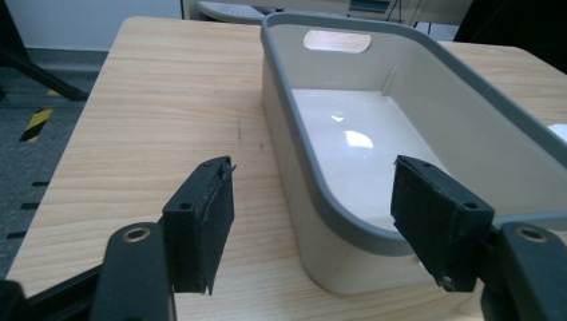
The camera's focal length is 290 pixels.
shallower of point 540,115 and point 395,261: point 395,261
distance between point 540,115 and point 395,261 (centimeters): 43
estimated 3D distance, point 373,211 to point 285,125 (centimeters): 11
Distance (point 103,71, point 310,26) (centimeters): 24
point 185,304/point 103,71 farther from lens: point 103,71
further back: point 373,211 or point 310,26: point 310,26
